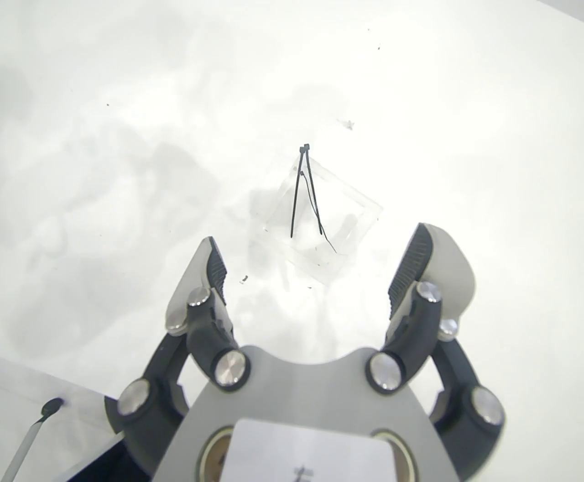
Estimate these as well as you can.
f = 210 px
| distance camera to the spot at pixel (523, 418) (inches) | 10.2 |
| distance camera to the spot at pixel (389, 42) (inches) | 8.5 |
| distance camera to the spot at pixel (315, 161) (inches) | 8.9 |
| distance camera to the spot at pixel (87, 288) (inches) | 9.2 |
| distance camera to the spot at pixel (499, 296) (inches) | 9.6 |
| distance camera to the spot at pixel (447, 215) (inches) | 9.2 |
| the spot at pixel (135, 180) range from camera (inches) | 8.9 |
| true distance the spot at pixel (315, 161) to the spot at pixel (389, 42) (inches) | 5.8 |
